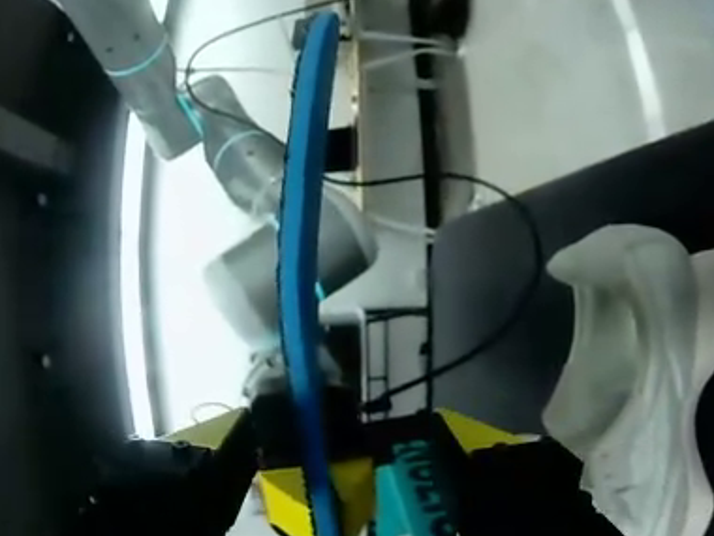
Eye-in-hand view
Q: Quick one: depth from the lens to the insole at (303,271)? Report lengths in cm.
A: Close to 9.7 centimeters.
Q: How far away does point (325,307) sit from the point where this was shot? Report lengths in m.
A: Looks like 3.129 meters.
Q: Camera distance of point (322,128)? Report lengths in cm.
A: Point (322,128) sits about 9.8 centimeters away.
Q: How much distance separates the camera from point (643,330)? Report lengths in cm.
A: Roughly 17.0 centimeters.
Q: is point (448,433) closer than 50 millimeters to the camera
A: No
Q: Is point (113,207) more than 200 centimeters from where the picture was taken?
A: Yes
